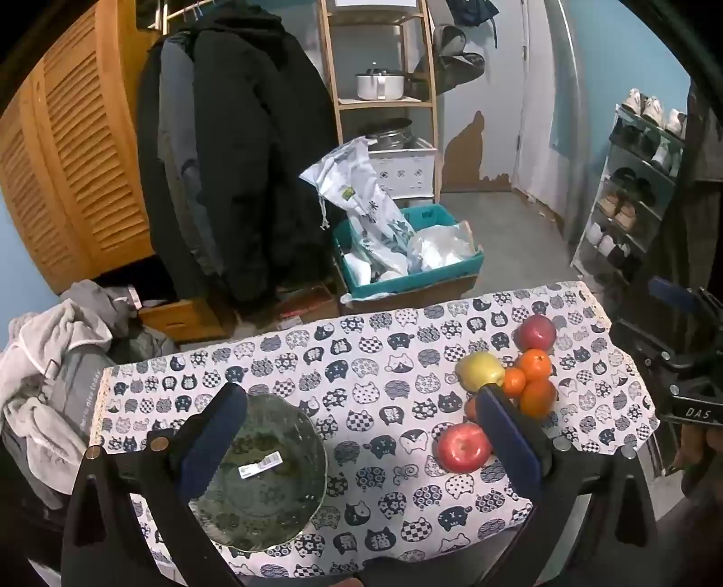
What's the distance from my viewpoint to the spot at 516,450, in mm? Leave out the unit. 71
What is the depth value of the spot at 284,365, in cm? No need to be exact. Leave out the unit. 46
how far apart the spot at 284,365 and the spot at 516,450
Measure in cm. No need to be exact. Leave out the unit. 44
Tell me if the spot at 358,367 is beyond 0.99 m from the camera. No
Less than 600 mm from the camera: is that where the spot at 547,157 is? No
